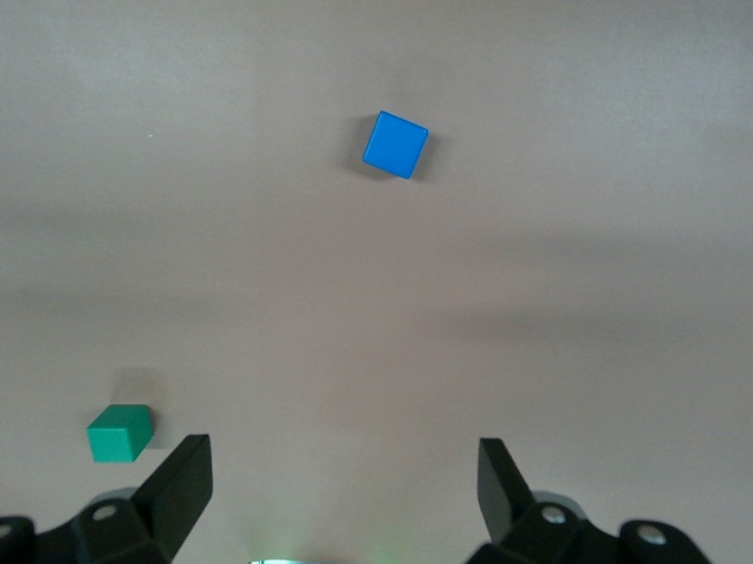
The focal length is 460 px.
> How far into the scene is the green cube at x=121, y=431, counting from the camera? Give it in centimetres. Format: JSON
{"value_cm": 53.0}
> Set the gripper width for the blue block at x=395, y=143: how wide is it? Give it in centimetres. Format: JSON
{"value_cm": 4.9}
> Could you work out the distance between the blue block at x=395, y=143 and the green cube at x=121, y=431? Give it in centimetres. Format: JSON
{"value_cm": 45.3}
